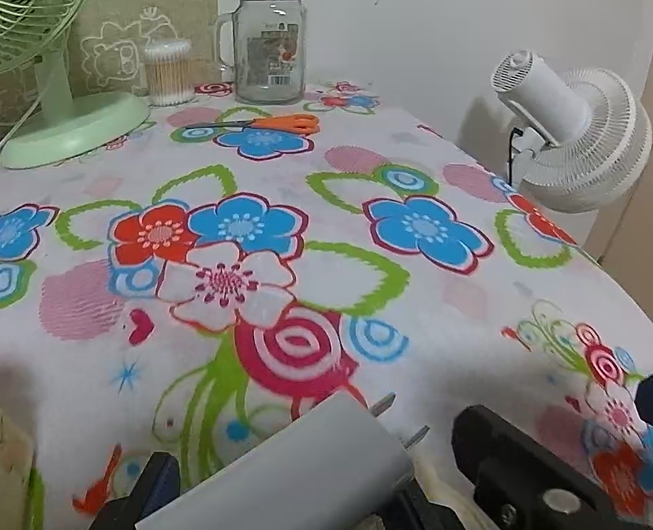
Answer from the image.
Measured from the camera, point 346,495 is 72 millimeters away.
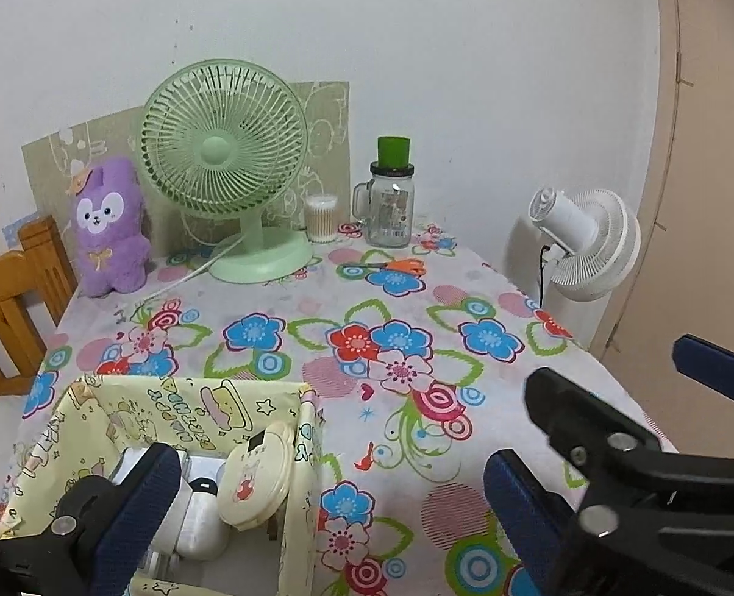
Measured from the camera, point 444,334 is 441 millimeters away.
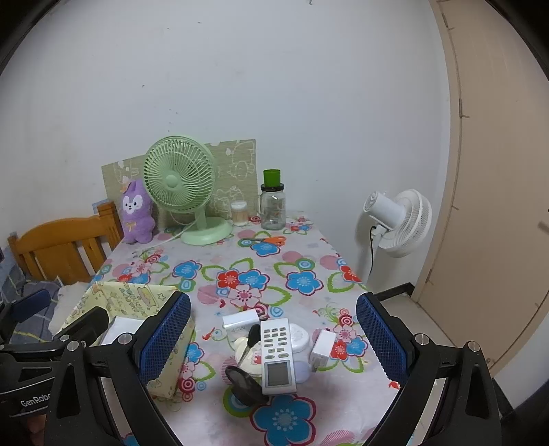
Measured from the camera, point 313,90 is 615 millimeters away.
